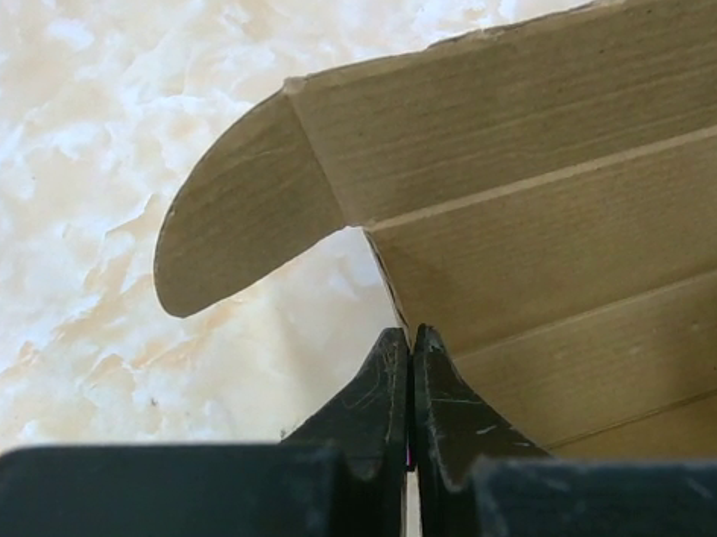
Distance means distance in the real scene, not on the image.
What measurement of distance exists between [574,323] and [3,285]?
23.4 centimetres

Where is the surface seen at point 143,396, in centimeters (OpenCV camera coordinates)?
(-8.5, 5.1, 24.4)

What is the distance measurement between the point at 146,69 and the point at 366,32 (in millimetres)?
105

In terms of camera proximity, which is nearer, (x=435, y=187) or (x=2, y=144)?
(x=435, y=187)

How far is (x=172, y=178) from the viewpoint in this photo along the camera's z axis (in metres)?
0.269

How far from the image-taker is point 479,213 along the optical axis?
0.466 feet

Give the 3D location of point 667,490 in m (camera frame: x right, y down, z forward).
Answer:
(0.017, 0.012, 0.031)

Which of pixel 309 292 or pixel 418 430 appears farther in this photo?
pixel 309 292

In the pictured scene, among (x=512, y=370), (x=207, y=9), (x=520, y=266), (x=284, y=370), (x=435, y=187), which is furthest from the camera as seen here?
(x=207, y=9)

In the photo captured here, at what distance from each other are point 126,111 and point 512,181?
0.688 ft

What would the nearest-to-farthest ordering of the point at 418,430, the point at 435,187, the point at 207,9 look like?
the point at 418,430 → the point at 435,187 → the point at 207,9

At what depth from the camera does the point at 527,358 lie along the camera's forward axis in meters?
0.193

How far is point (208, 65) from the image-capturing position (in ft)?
0.927

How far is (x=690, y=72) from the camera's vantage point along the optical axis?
4.57 inches

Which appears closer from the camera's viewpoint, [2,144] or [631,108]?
[631,108]

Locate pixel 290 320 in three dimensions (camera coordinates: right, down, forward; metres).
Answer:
(-0.027, 0.021, 0.244)

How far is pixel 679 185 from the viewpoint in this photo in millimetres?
148

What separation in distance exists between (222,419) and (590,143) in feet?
0.570

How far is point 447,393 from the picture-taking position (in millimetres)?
99

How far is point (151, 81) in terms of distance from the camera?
284mm

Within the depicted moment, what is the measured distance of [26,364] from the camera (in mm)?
254

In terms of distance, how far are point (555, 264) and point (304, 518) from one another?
0.472ft

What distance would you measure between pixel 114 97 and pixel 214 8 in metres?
0.064
